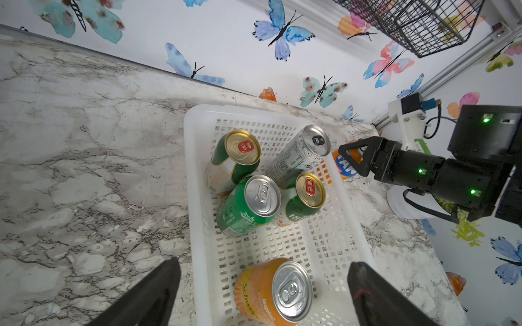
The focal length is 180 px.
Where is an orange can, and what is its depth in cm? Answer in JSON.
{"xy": [272, 289], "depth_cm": 19.4}
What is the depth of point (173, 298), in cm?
9.6
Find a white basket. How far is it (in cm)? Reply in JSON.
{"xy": [323, 242], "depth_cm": 35.0}
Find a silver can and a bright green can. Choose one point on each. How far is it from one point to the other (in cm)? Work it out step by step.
Silver can: at (307, 150), depth ≈ 27.0 cm
Bright green can: at (249, 209), depth ≈ 22.2 cm
Gap across the image ≈ 10.9 cm
Depth gap = 27.0 − 22.2 = 4.8 cm
Straight-line distance = √(gap across the image² + depth gap²) = √(10.9² + 4.8²) = 11.9 cm
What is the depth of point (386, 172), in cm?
28.7
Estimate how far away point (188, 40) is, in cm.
37.5
